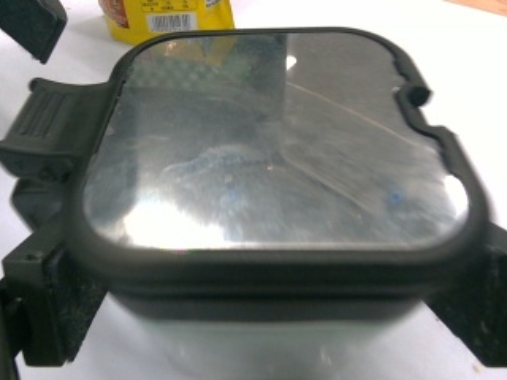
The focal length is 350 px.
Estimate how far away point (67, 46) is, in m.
0.26
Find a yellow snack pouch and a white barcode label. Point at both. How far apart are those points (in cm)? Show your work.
Yellow snack pouch: at (140, 19), depth ~ 23.8 cm
White barcode label: at (179, 21), depth ~ 23.4 cm
Gap across the image ~ 2.8 cm
Depth gap = 23.8 - 23.4 = 0.4 cm
Distance = sqrt(gap across the image**2 + depth gap**2) = sqrt(2.8**2 + 0.4**2) = 2.8 cm
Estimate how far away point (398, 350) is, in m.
0.12
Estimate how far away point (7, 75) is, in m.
0.24
